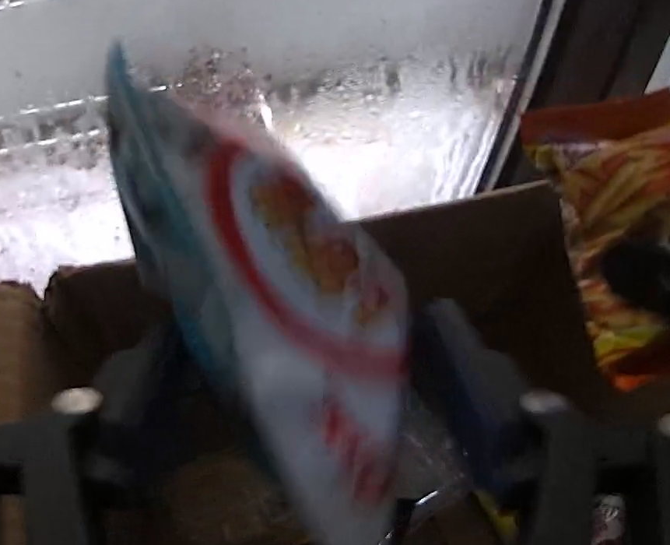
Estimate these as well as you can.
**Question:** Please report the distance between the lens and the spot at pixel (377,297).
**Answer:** The camera is 99 millimetres from the spot at pixel (377,297).

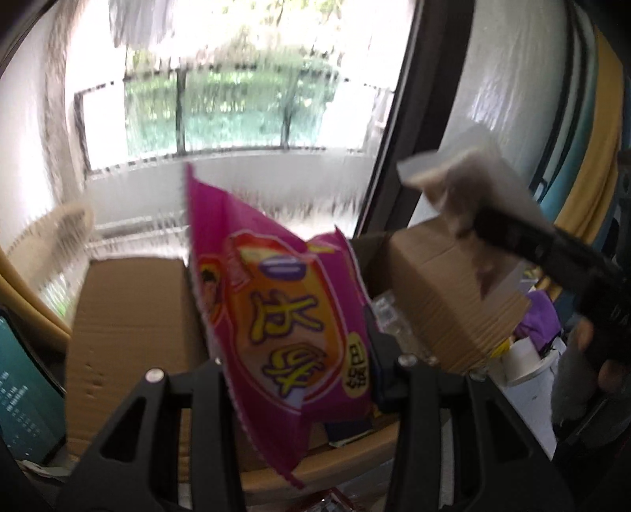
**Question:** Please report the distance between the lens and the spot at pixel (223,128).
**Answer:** The camera is 252 millimetres from the spot at pixel (223,128).

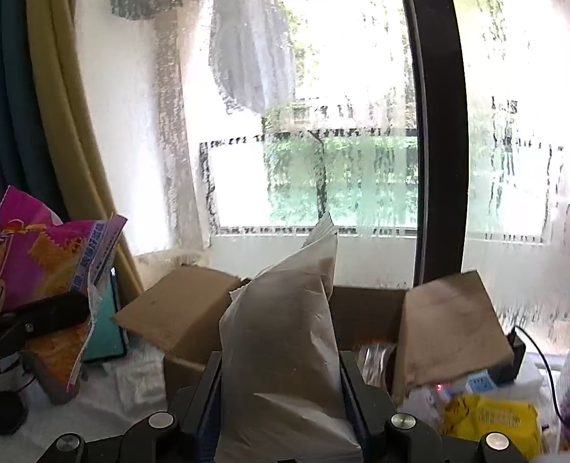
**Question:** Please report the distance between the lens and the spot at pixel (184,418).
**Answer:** The camera is 75 millimetres from the spot at pixel (184,418).

